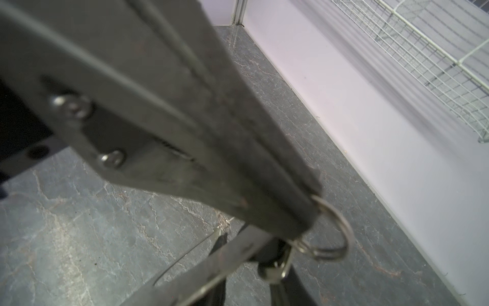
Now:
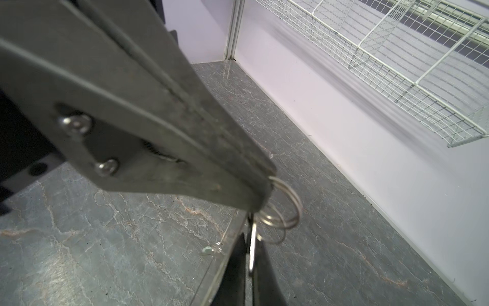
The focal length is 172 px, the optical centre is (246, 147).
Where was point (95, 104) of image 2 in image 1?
moved
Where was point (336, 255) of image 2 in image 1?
[333, 242]
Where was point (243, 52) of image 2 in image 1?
[252, 17]
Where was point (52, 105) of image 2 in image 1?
moved
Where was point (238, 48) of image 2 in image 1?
[247, 11]
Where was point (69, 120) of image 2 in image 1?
moved
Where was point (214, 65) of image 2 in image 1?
[219, 30]
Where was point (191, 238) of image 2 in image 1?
[185, 215]
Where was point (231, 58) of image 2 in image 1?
[238, 23]
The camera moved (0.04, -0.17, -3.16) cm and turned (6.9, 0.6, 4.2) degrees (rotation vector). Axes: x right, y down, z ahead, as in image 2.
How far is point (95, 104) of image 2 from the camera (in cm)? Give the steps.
Match in image 1: it moved, so can't triangulate
Depth by eye ≈ 4.4 cm
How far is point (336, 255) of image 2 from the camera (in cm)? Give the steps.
Match in image 1: (333, 242)
Lens distortion: small, but non-square pixels can throw off triangulation
Depth by eye ≈ 38.8 cm
